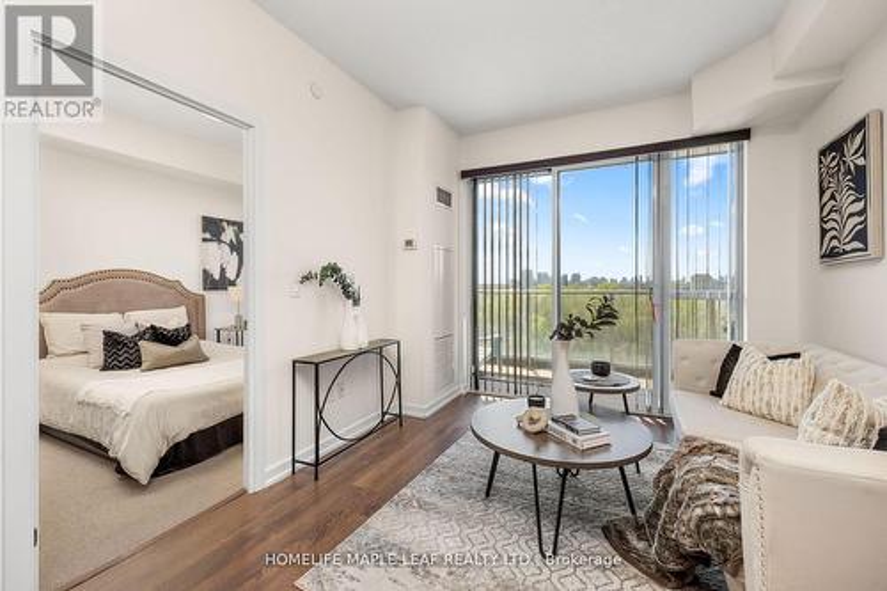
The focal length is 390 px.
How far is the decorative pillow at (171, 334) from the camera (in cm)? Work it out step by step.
Edge pixels: (143, 336), (193, 334)
Actual size: about 39.7 cm
Size in pixels = sqrt((193 - 143)^2 + (336 - 334)^2) = 50 px
Depth = focal length * actual size / size in pixels = 390 * 39.7 / 50 = 309.7 cm
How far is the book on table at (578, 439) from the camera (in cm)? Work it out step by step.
Edge pixels: (547, 432), (610, 439)
Actual size: about 29.0 cm
Size in pixels = sqrt((610 - 547)^2 + (439 - 432)^2) = 63 px
Depth = focal length * actual size / size in pixels = 390 * 29.0 / 63 = 179.5 cm
